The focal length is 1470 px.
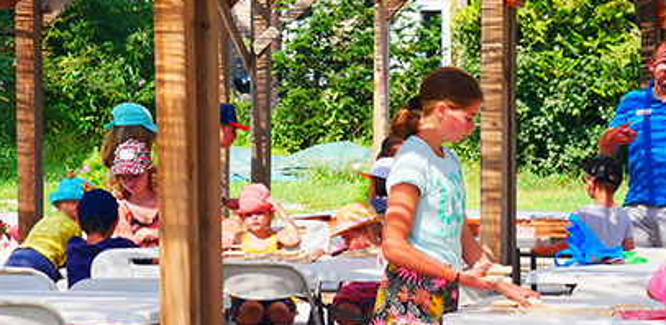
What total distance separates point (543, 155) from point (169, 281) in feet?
53.1

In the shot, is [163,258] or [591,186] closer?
[163,258]

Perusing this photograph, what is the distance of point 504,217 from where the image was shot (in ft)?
22.2

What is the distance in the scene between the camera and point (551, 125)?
64.9 ft

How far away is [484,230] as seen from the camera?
6.72 metres

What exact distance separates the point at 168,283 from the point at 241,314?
1.91 meters

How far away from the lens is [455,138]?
4.11m

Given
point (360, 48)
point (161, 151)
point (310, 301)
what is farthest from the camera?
point (360, 48)

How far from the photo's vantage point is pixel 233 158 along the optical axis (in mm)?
21113

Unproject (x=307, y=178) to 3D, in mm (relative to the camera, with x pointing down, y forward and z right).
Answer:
(212, 20128, -346)

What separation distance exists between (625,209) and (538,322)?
2822 mm

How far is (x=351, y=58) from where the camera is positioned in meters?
21.5

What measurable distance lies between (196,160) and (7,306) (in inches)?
31.7

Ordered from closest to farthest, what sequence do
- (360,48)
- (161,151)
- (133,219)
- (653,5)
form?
(161,151)
(133,219)
(653,5)
(360,48)

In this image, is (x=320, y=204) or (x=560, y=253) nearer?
(x=560, y=253)

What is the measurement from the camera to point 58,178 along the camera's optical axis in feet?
72.0

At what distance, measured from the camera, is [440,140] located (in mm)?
4162

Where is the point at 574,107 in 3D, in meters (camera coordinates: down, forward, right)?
(-0.73, 19.48, 3.21)

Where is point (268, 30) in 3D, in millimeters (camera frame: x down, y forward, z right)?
(-1008, 11244, -494)

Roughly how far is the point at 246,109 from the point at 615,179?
16215mm

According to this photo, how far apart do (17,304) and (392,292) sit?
4.05 feet

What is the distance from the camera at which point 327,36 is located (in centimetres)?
2166

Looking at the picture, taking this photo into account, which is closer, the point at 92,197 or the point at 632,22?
the point at 92,197
